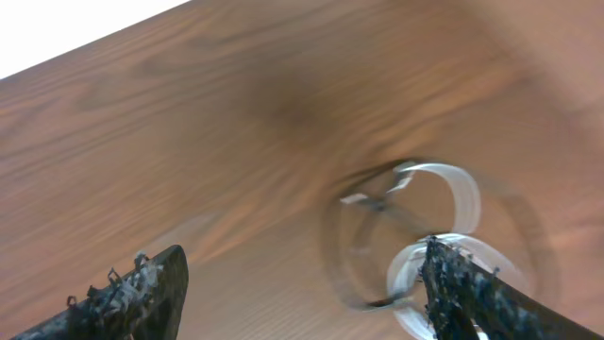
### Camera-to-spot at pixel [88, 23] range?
~39.3 centimetres

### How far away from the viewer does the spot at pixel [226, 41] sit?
~43.6 centimetres

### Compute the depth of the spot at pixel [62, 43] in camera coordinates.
~39.8 centimetres

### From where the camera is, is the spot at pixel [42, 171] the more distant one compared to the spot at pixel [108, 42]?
no

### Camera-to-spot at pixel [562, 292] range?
~32.7 centimetres

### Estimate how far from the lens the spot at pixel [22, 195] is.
~36.5 centimetres

